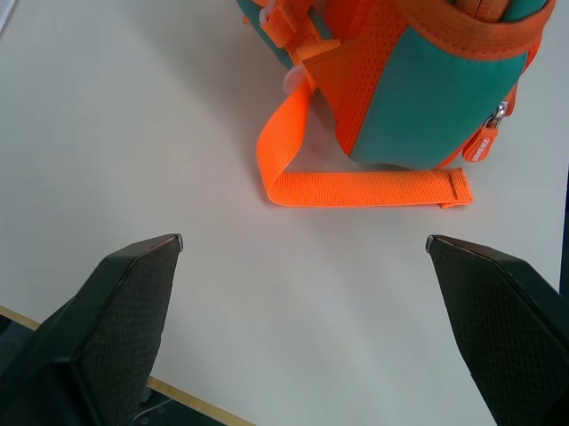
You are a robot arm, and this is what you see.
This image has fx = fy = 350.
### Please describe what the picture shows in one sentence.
The picture shows part of a teal and orange bag with a loose orange strap on a pale surface, with two dark gripper fingers in the foreground.

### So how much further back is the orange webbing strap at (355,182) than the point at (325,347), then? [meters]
0.029

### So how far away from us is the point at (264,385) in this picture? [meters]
0.169

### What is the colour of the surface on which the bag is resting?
White or pale grey.

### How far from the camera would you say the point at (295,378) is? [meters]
0.170

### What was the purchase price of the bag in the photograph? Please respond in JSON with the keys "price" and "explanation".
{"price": null, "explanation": "The purchase price of the bag cannot be determined from the photograph."}

